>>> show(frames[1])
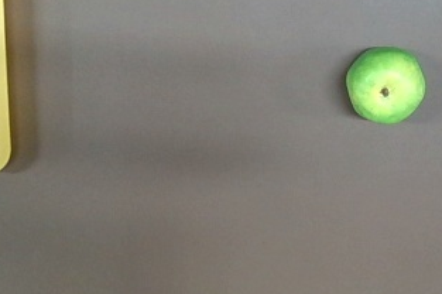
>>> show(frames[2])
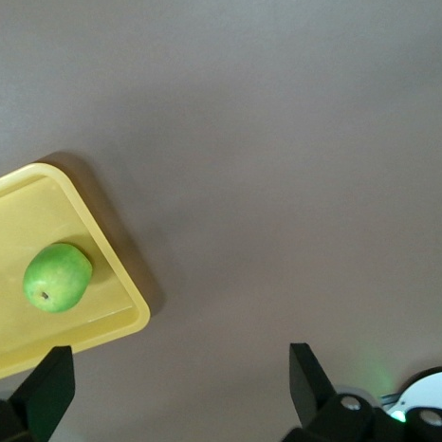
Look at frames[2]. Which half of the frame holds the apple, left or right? left
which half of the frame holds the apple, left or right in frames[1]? right
